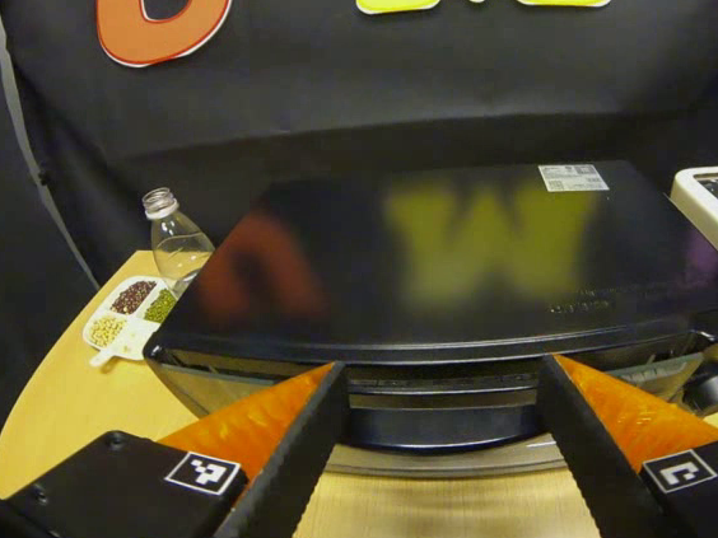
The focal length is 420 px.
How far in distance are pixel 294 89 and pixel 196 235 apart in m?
0.268

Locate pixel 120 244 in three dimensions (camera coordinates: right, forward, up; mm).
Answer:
(-492, 728, 32)

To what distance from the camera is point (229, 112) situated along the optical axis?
510 mm

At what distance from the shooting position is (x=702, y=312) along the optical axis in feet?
0.435

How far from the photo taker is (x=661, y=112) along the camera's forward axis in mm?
391

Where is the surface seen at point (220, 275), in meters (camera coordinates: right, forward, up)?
(-0.082, 0.233, -0.006)

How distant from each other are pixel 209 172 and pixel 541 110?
0.481m

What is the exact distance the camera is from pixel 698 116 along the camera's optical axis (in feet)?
1.240

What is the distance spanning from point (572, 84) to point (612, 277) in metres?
0.383

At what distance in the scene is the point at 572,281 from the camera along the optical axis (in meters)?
0.171

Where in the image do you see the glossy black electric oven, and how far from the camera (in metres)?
(453, 279), 0.192 metres

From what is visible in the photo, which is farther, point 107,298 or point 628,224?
point 107,298

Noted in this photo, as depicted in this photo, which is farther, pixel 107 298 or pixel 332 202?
pixel 107 298

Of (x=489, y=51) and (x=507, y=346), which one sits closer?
(x=507, y=346)

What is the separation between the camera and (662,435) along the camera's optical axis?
0.252 ft

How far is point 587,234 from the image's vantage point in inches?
7.73

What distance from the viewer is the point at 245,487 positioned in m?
0.081

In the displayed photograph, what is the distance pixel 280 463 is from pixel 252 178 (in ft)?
1.729
